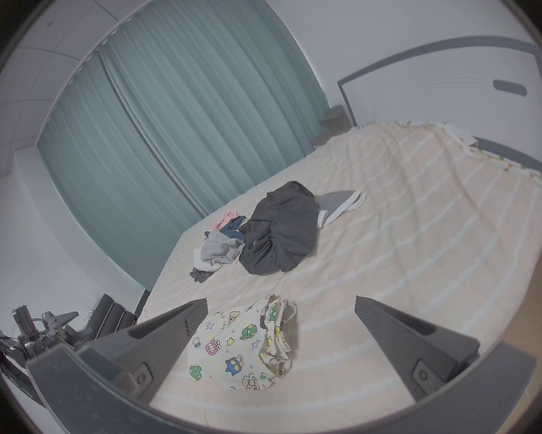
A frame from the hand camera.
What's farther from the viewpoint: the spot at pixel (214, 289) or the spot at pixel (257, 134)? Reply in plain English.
The spot at pixel (257, 134), by depth.
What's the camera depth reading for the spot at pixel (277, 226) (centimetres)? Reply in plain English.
It's 47.5 centimetres away.
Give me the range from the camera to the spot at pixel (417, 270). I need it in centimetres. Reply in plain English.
The camera is 23.6 centimetres from the spot at pixel (417, 270).
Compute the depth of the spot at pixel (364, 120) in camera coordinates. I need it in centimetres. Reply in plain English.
It's 103.9 centimetres away.
